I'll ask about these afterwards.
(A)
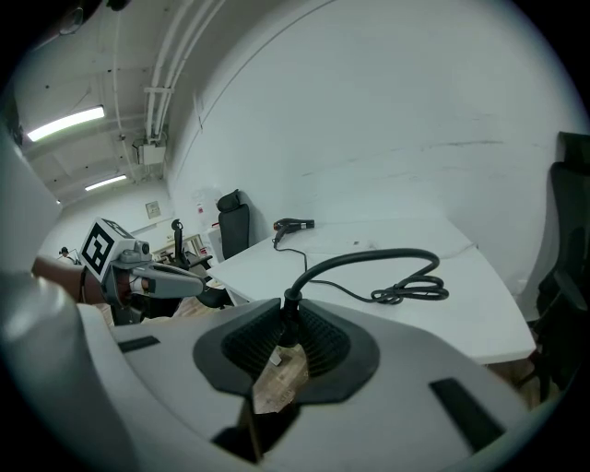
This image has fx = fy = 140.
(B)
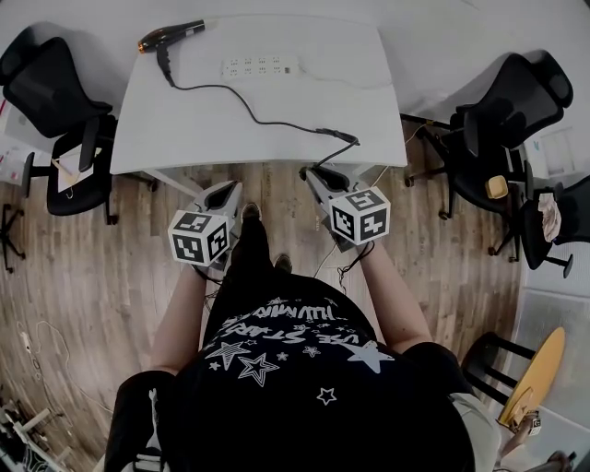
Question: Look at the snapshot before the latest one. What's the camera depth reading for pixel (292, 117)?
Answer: roughly 26.5 inches

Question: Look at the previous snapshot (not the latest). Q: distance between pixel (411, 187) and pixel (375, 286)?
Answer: roughly 19.9 inches

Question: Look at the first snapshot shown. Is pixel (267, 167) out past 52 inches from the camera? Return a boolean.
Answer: false

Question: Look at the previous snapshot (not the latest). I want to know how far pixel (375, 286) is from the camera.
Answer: roughly 10.0 inches

